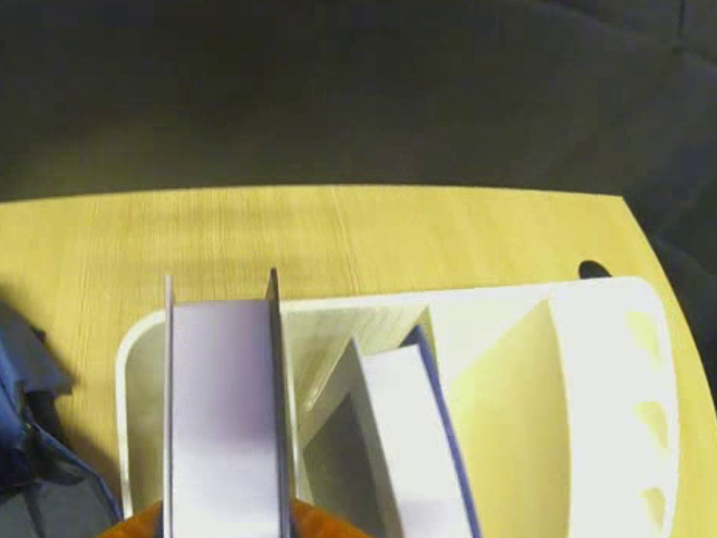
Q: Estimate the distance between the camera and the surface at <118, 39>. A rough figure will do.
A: The depth is 307 mm.
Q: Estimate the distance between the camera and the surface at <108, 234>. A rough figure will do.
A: The depth is 466 mm.
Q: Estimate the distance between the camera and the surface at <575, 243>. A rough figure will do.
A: The depth is 604 mm.
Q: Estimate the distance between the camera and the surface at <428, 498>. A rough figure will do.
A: The depth is 176 mm.
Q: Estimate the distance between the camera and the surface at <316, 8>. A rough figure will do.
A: The depth is 323 mm.
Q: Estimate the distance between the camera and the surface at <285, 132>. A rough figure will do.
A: The depth is 450 mm.
